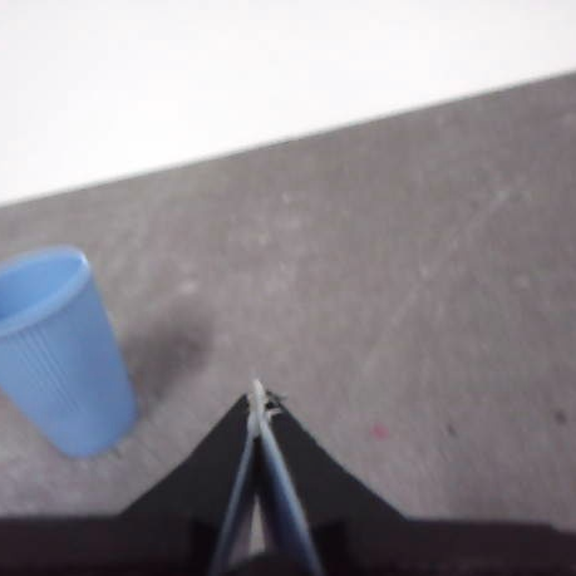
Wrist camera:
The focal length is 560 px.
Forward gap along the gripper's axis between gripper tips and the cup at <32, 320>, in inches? 5.7
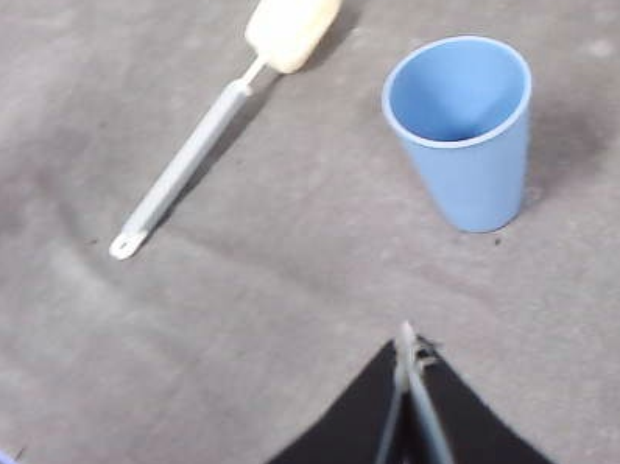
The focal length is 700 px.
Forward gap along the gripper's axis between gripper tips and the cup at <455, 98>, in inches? 12.6
